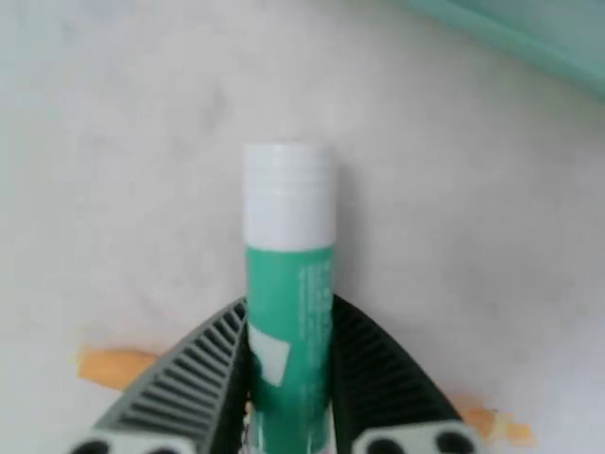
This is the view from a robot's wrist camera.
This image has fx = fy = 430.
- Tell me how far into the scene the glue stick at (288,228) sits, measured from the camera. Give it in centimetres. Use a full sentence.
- Measured from the camera, the glue stick at (288,228) is 9.8 cm away.
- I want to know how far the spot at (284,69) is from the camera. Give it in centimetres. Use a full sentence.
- The distance between the lens and the spot at (284,69) is 11.1 cm.
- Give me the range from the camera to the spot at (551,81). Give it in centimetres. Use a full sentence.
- The camera is separated from the spot at (551,81) by 10.9 cm.
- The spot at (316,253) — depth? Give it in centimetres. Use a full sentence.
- The camera is separated from the spot at (316,253) by 10.0 cm.
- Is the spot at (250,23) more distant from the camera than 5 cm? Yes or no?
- yes
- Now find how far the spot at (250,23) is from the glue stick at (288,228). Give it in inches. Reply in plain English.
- Straight-line distance, the glue stick at (288,228) to the spot at (250,23): 2.1 in.
